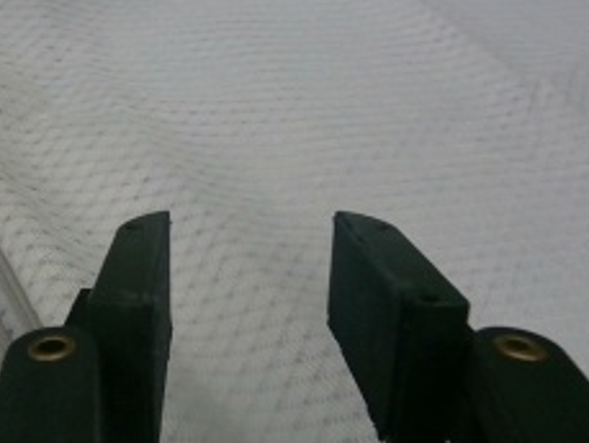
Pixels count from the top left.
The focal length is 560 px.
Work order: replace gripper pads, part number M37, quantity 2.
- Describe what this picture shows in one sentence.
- Two dark gripper fingers are held open over a pale, textured, slightly rumpled fabric surface.
- Is the point at (281, 155) nearer the camera than the spot at (366, 70), or is it the reverse?
- Going with the point at (281, 155).
- From the camera, how far is the point at (212, 385) in centimetres? A rough figure will do.
- It's 15 cm away.
- I'd like the distance from the camera to the point at (497, 158). Give it in centimetres. A rough figure will do.
- Maybe 23 cm.
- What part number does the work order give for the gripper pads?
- M37
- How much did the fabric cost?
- Can't tell from the photo
- distance from camera to the point at (194, 63) in centimetres? A rough figure will do.
- Depth: 23 cm.
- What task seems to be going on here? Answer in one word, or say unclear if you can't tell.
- Unclear
